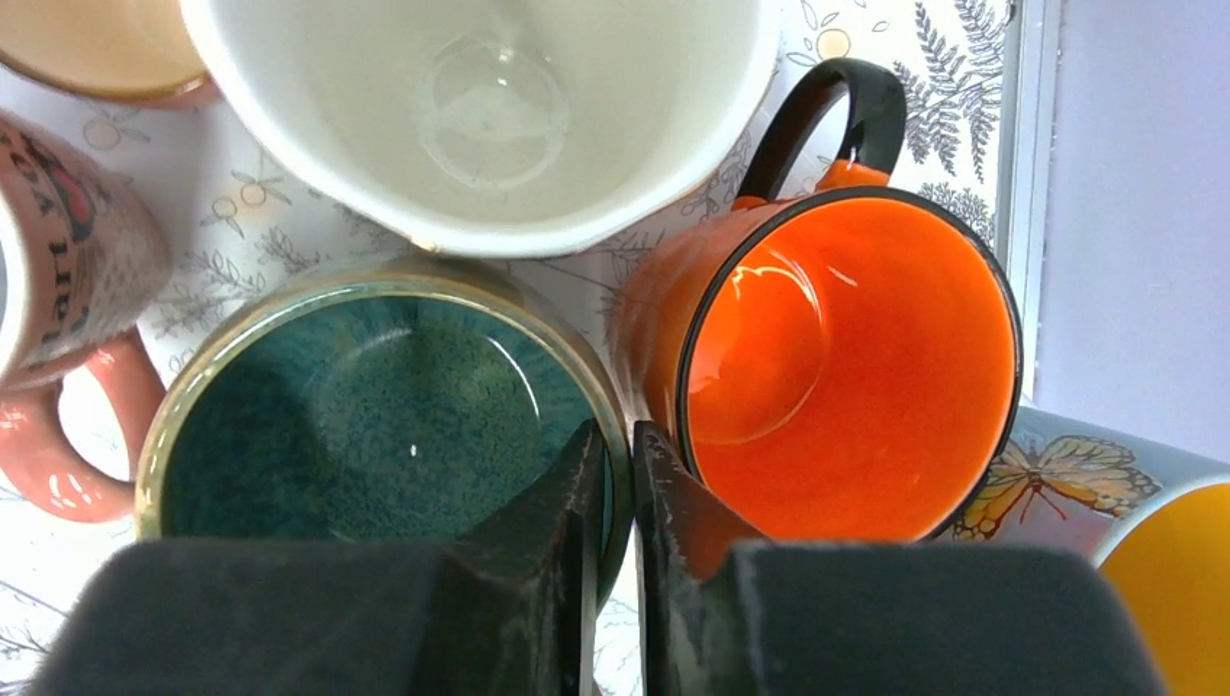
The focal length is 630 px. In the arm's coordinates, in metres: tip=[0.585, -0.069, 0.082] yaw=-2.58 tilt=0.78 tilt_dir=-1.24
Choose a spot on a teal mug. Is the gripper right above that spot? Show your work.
Teal mug: at (390, 392)
Spot straight below the gripper: (617, 432)
Error right in the picture ≈ -0.054 m
Error up in the picture ≈ 0.009 m
Picture right, in the arm's axes = (cos(yaw), sin(yaw)) = (cos(-2.58), sin(-2.58)) = (-0.846, -0.533)
Picture up, in the arm's axes = (-sin(yaw), cos(yaw)) = (0.533, -0.846)
Move = error right × picture right + error up × picture up = -0.054 × (-0.846, -0.533) + 0.009 × (0.533, -0.846) = (0.050, 0.021) m
New position = tip + move = (0.585, -0.069) + (0.050, 0.021) = (0.635, -0.048) m
Distance to move = √(0.050² + 0.021²) = 0.054 m
Lined up (within 0.02 m)? 0.054 ≥ 0.02, so no
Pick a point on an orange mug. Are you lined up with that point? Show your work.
Orange mug: at (812, 326)
Spot straight below the gripper: (617, 432)
Error right in the picture ≈ 0.082 m
Error up in the picture ≈ 0.019 m
Picture right, in the arm's axes = (cos(yaw), sin(yaw)) = (cos(-2.58), sin(-2.58)) = (-0.846, -0.533)
Picture up, in the arm's axes = (-sin(yaw), cos(yaw)) = (0.533, -0.846)
Move = error right × picture right + error up × picture up = 0.082 × (-0.846, -0.533) + 0.019 × (0.533, -0.846) = (-0.059, -0.060) m
New position = tip + move = (0.585, -0.069) + (-0.059, -0.060) = (0.526, -0.129) m
Distance to move = √((-0.059)² + (-0.060)²) = 0.084 m
Lined up (within 0.02 m)? 0.084 ≥ 0.02, so no
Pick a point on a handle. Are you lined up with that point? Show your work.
Handle: at (57, 479)
Spot straight below the gripper: (617, 432)
Error right in the picture ≈ -0.115 m
Error up in the picture ≈ -0.002 m
Picture right, in the arm's axes = (cos(yaw), sin(yaw)) = (cos(-2.58), sin(-2.58)) = (-0.846, -0.533)
Picture up, in the arm's axes = (-sin(yaw), cos(yaw)) = (0.533, -0.846)
Move = error right × picture right + error up × picture up = -0.115 × (-0.846, -0.533) + (-0.002) × (0.533, -0.846) = (0.096, 0.063) m
New position = tip + move = (0.585, -0.069) + (0.096, 0.063) = (0.681, -0.006) m
Distance to move = √(0.096² + 0.063²) = 0.115 m
Lined up (within 0.02 m)? 0.115 ≥ 0.02, so no
